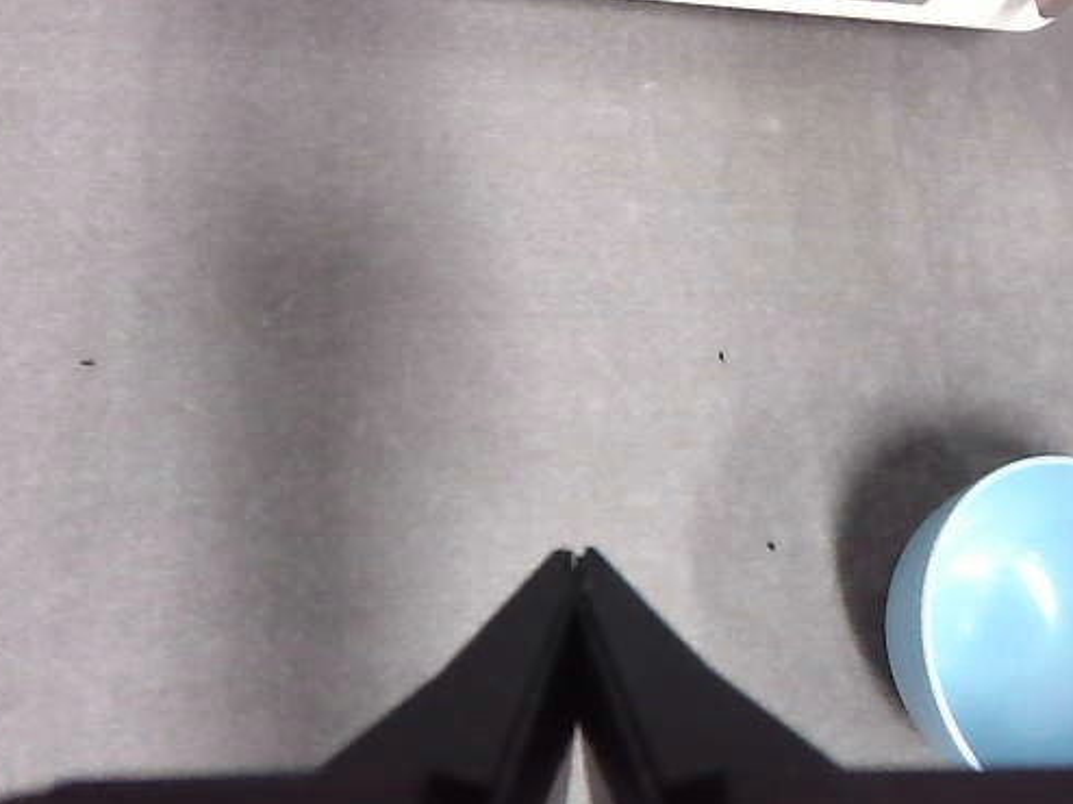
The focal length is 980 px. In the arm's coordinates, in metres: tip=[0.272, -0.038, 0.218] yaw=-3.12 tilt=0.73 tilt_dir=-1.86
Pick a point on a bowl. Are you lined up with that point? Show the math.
Bowl: at (1058, 620)
Going straight down, the gripper lands at: (409, 683)
Gap right in the picture ≈ 0.247 m
Gap up in the picture ≈ 0.025 m
Picture right, in the arm's axes = (cos(yaw), sin(yaw)) = (cos(-3.12), sin(-3.12)) = (-1.000, -0.022)
Picture up, in the arm's axes = (-sin(yaw), cos(yaw)) = (0.022, -1.000)
Move = gap right · picture right + gap up · picture up = 0.247 · (-1.000, -0.022) + 0.025 · (0.022, -1.000) = (-0.246, -0.030) m
Target = tip + move = (0.272, -0.038) + (-0.246, -0.030) = (0.026, -0.068) m
Length of the move = √((-0.246)² + (-0.030)²) = 0.248 m
Lined up (within 0.02 m)? 0.248 ≥ 0.02, so no
